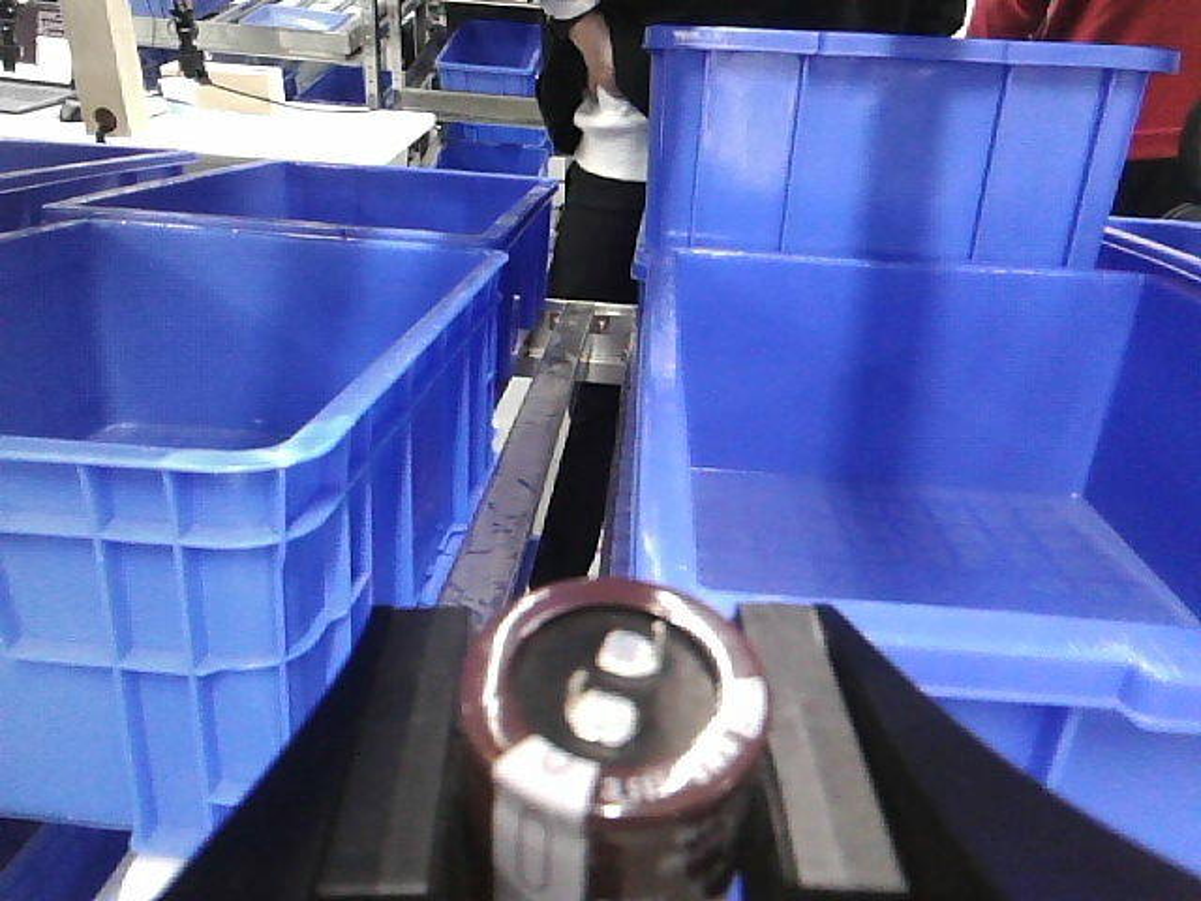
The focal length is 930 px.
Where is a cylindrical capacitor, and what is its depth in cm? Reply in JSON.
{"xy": [616, 706], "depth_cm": 8.6}
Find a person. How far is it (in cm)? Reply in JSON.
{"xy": [601, 115], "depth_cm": 108.3}
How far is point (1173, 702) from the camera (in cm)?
20.7
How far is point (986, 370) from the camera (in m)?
0.637
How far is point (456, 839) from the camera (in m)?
0.083
